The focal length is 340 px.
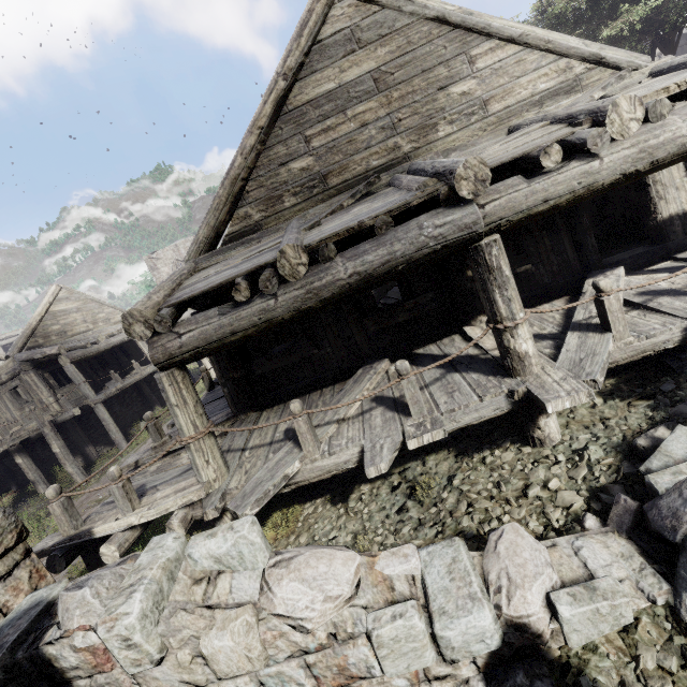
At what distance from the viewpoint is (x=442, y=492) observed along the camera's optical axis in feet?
15.8

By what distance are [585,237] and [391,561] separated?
20.7 feet

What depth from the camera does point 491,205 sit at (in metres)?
4.09

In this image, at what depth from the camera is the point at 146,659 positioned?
2.50m

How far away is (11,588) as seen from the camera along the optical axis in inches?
125

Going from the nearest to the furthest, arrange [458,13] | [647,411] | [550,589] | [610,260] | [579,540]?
1. [550,589]
2. [579,540]
3. [647,411]
4. [458,13]
5. [610,260]

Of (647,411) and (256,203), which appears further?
(256,203)

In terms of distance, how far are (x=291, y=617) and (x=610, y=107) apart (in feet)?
19.6

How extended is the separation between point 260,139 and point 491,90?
4027 millimetres

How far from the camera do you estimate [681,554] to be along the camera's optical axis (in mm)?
2660

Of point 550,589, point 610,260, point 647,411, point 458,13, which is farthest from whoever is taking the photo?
point 610,260

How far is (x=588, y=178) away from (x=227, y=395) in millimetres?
6491

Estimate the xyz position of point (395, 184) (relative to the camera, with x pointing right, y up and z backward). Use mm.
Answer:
(812, 2487, -5359)

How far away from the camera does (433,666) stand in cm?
273

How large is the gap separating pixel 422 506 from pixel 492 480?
1.01 meters

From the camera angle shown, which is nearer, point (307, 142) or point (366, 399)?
point (366, 399)

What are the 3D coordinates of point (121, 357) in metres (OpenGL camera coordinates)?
(-13.11, -0.86, -20.31)

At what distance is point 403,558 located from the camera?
121 inches

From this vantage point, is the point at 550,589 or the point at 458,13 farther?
the point at 458,13

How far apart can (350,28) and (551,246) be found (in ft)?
16.5

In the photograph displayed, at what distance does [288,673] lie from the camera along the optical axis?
8.88 feet

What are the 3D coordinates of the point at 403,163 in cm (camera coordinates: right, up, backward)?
(107, 324, -619)

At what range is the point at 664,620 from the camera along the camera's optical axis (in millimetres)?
2533
